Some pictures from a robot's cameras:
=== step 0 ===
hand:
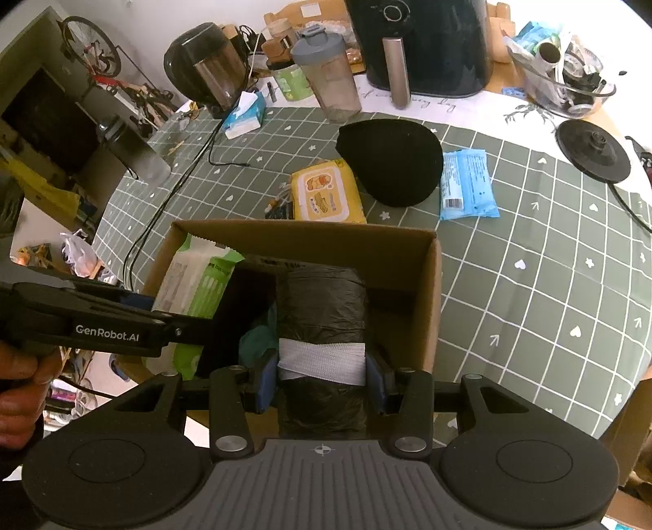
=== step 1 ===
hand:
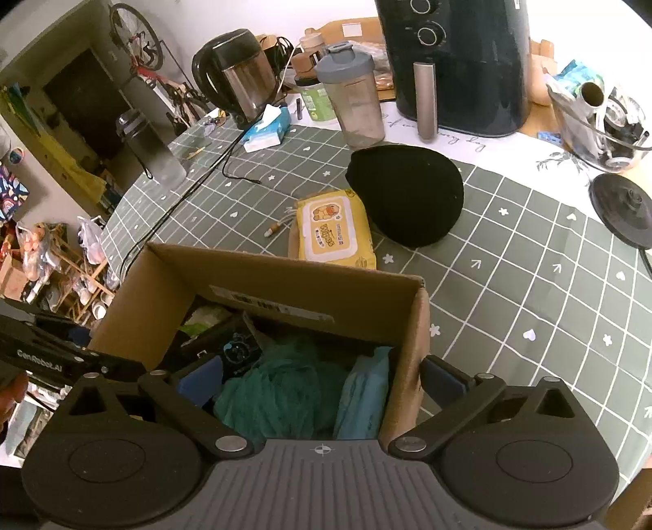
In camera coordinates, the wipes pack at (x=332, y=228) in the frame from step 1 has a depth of 0.361 meters.
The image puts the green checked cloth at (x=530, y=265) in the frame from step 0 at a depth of 0.304 meters.
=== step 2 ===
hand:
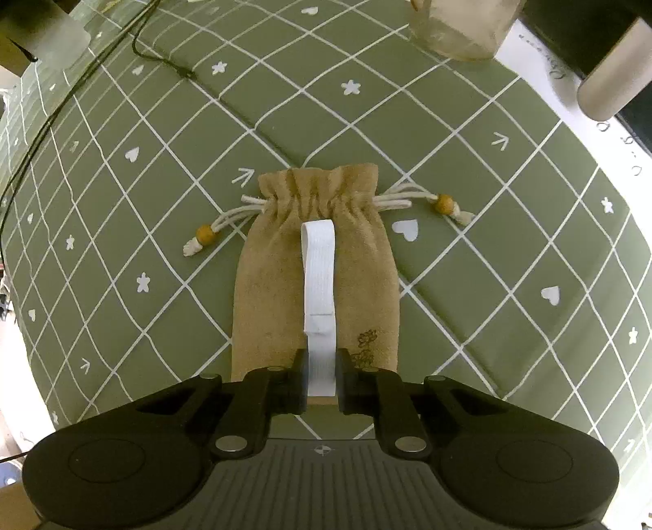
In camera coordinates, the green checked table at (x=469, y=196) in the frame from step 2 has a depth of 0.166 meters.
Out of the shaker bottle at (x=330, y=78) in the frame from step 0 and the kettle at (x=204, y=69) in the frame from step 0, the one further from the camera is the kettle.
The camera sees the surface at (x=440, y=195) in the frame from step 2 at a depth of 0.160 meters.
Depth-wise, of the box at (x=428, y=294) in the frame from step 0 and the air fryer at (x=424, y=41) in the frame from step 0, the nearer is the box.
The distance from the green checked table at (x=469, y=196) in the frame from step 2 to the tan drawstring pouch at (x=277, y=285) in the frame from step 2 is 0.126 meters.
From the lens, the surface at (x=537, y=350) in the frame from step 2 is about 0.156 meters away.
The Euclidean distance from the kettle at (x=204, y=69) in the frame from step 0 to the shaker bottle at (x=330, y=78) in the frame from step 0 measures 0.376 meters.
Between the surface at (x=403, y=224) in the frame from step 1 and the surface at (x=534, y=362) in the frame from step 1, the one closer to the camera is the surface at (x=534, y=362) in the frame from step 1.
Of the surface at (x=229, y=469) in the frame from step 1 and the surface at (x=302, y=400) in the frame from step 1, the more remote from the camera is the surface at (x=302, y=400) in the frame from step 1.
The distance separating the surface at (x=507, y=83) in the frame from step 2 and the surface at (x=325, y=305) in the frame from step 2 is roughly 0.216 meters.
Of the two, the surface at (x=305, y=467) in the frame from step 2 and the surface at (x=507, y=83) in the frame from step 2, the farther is the surface at (x=507, y=83) in the frame from step 2.
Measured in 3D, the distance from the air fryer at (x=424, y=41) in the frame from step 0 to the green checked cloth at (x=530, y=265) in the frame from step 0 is 0.388 meters.
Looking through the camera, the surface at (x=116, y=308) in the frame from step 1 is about 0.240 meters away.
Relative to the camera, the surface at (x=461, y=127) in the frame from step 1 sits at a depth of 0.436 meters.
